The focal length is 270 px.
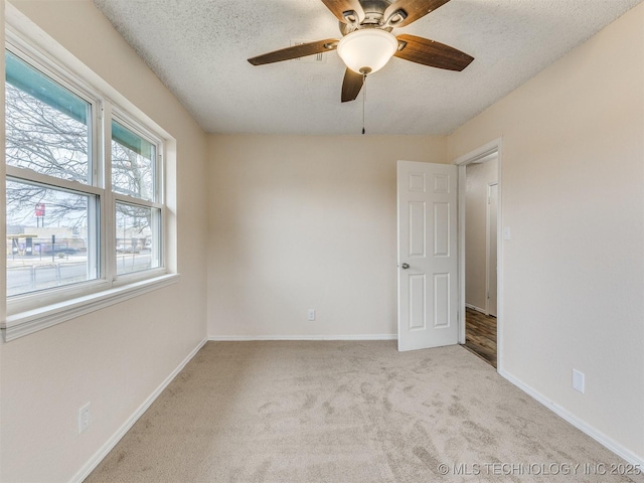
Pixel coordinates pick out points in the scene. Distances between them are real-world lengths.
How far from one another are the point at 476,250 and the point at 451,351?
2.12 metres

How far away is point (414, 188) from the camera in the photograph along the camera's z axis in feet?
9.34

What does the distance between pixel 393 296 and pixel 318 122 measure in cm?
210

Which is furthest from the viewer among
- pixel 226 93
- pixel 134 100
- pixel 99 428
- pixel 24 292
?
pixel 226 93

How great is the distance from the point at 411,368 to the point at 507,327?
88cm

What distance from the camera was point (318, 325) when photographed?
316cm

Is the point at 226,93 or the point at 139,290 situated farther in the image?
the point at 226,93

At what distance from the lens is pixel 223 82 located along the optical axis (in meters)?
2.09

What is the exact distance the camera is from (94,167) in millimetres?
1541

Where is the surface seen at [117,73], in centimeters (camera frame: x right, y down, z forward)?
(-119, -97, 158)

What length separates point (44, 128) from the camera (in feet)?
4.17

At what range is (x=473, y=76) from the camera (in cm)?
203

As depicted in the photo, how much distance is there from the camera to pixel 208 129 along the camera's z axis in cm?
298

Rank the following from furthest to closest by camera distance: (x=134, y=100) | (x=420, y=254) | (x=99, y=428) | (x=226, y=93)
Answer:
1. (x=420, y=254)
2. (x=226, y=93)
3. (x=134, y=100)
4. (x=99, y=428)

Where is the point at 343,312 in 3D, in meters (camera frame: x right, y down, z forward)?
(0.25, 0.82, 3.16)

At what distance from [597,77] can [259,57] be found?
1.95m

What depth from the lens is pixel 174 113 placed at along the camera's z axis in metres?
2.31

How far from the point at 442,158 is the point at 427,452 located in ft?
9.47

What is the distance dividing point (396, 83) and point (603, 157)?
1.39 meters

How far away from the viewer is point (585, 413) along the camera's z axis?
1670 mm

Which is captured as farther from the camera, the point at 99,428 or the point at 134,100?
the point at 134,100

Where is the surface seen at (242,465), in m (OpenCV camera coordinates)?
(-0.42, 1.17, 1.42)
